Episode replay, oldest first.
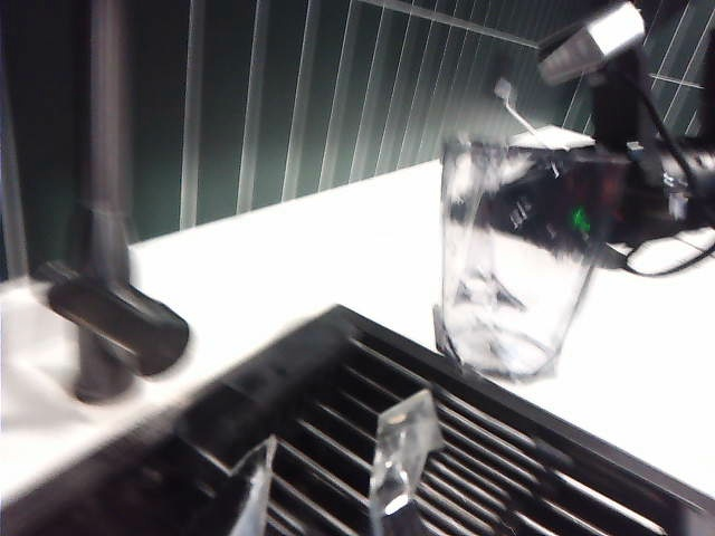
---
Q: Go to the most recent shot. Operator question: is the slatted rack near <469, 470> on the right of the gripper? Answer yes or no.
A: Yes.
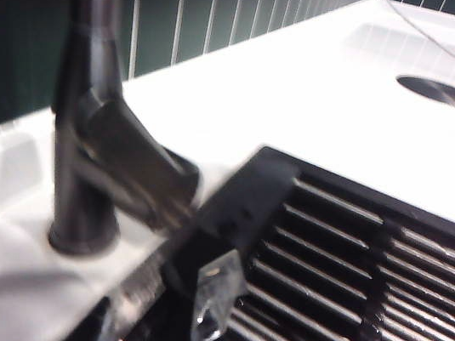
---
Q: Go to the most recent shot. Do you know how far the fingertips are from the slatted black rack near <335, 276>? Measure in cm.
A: 33.2
